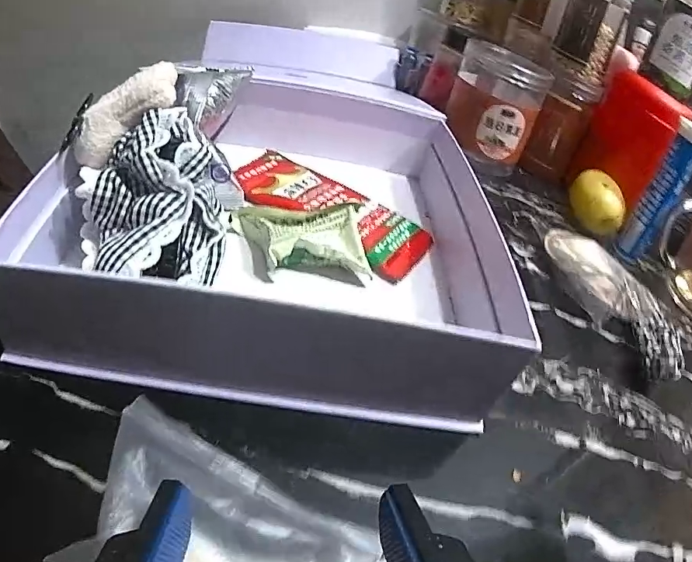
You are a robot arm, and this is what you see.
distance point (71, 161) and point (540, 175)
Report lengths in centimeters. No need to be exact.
43 cm
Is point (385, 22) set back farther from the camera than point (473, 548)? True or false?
true
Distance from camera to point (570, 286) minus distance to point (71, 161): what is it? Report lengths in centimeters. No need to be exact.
11 cm
